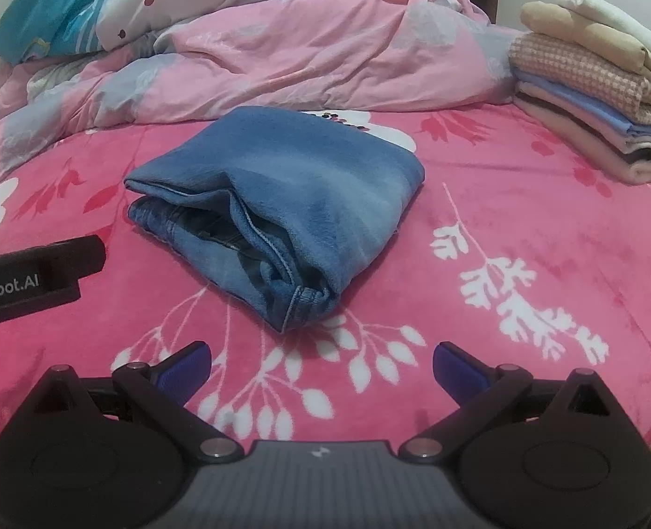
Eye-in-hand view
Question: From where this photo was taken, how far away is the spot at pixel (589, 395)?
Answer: 0.07 m

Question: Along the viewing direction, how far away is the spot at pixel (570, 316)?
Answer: 0.22 m

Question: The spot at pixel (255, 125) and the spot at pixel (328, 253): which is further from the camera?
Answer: the spot at pixel (255, 125)

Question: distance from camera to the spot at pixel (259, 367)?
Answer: 0.21 m

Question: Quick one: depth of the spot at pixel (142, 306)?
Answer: 0.24 m

